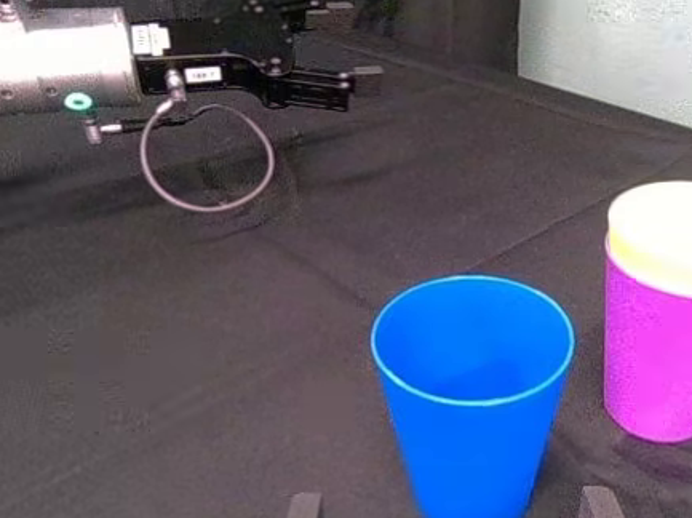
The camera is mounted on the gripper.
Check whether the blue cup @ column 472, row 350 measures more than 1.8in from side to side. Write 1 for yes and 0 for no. 1
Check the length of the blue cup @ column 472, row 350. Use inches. roughly 3.5in
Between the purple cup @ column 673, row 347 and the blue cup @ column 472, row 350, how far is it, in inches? roughly 2.8in
